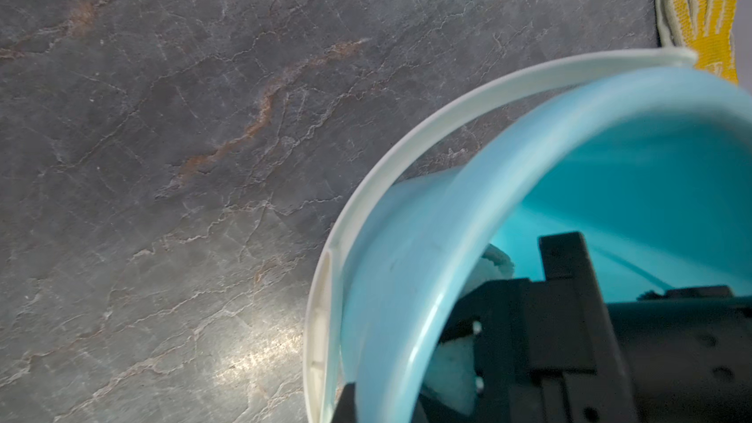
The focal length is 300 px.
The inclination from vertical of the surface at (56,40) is 90°.
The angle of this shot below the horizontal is 70°.
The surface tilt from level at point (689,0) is 5°.
